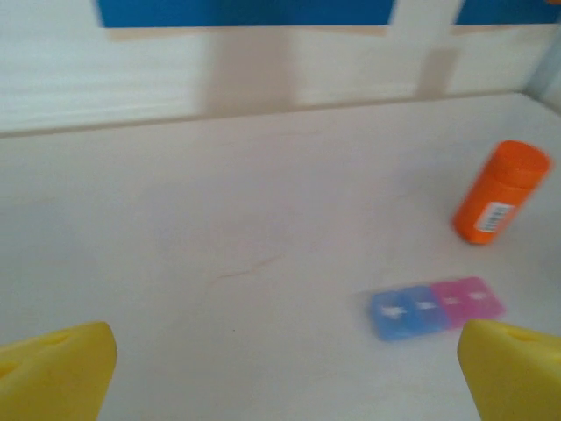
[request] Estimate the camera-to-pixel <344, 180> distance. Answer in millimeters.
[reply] Around 449 mm.
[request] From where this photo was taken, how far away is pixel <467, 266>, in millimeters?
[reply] Around 362 mm.
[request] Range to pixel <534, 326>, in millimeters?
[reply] Around 315 mm.
